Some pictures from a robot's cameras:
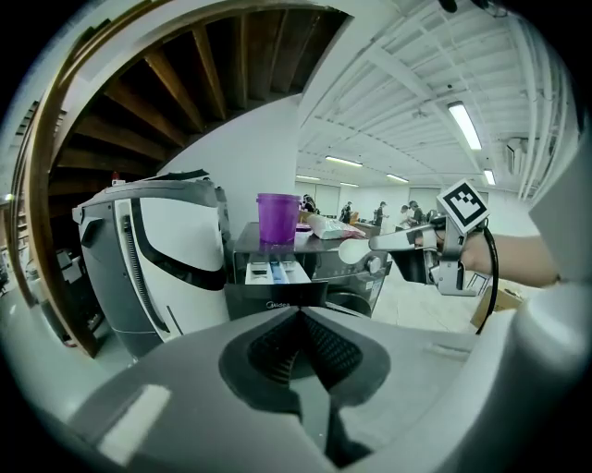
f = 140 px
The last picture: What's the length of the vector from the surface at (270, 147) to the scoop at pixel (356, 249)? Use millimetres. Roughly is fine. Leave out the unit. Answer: 1827
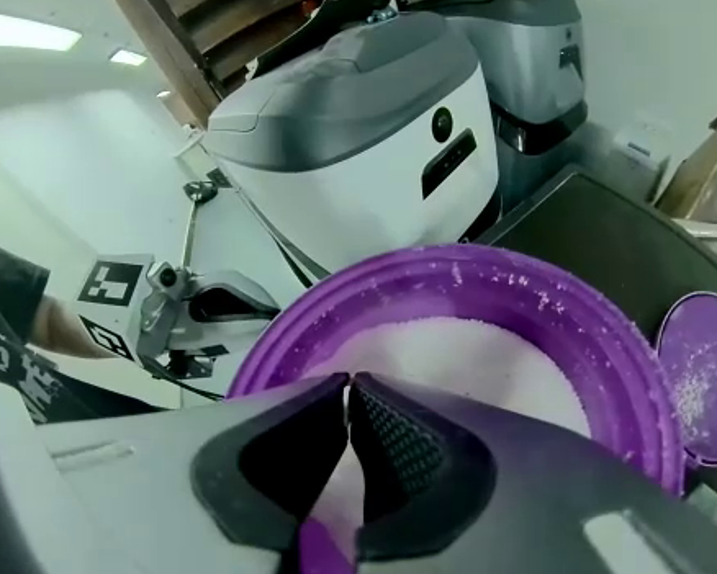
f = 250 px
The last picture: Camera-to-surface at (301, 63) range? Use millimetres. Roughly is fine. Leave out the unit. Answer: 251
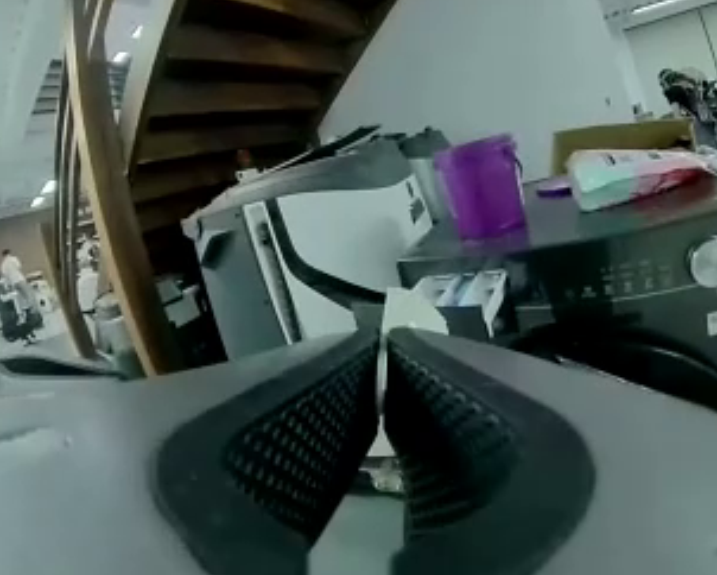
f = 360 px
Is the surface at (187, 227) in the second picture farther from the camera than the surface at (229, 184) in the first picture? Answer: Yep
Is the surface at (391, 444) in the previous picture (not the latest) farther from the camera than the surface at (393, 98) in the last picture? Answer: Nope
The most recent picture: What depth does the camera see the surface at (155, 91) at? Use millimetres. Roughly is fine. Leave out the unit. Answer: 1141
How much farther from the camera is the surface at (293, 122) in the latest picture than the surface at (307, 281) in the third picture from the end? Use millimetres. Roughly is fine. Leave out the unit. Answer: 1774
